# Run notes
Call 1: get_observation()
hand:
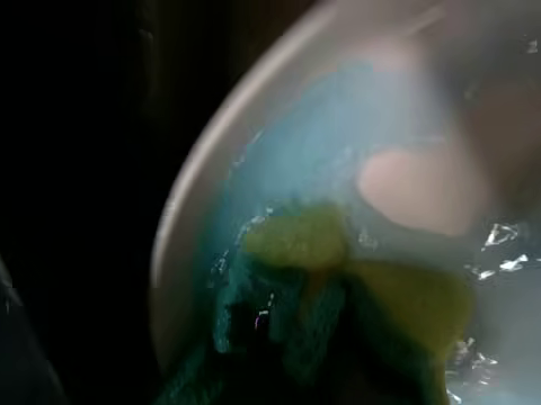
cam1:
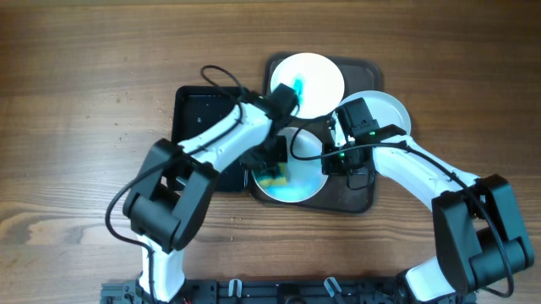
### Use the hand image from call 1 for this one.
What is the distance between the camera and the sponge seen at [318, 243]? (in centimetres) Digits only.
9.7

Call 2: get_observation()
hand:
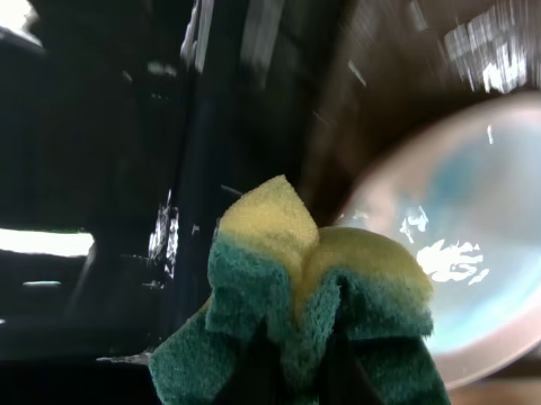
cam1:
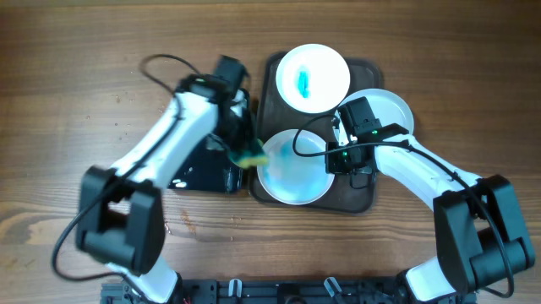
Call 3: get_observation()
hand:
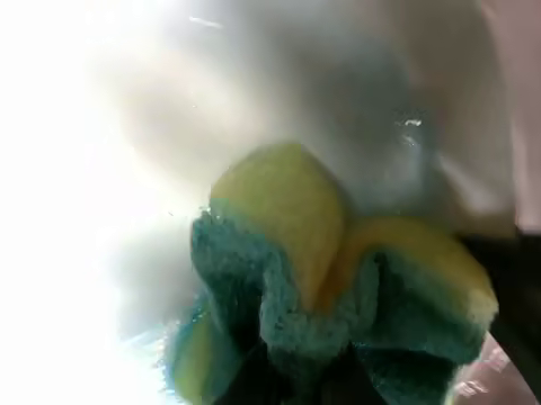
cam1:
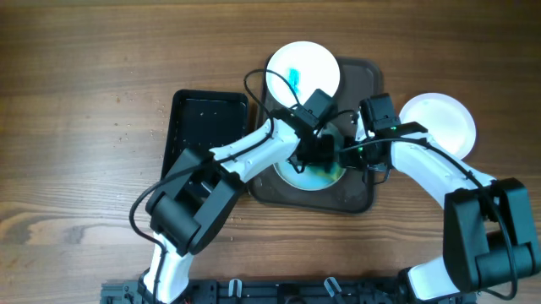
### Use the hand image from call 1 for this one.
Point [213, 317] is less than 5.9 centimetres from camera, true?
No

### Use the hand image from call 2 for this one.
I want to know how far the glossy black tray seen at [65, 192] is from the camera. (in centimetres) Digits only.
15.1

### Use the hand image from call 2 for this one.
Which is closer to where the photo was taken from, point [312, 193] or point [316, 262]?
point [316, 262]

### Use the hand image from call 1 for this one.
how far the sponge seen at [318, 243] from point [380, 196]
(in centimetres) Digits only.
2.1

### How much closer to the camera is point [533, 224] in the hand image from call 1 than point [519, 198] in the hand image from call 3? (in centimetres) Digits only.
2.5

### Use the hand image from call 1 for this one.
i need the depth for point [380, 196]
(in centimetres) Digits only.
9.7

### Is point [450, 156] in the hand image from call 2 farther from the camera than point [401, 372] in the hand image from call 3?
Yes

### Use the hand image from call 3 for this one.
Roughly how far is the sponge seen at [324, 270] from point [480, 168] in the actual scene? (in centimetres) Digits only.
6.7

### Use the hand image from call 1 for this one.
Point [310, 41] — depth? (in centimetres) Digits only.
7.4

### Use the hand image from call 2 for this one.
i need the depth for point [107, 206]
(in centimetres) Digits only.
15.6

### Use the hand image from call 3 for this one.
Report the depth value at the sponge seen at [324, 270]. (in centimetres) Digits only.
8.0

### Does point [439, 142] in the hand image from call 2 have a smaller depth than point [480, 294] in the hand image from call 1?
No

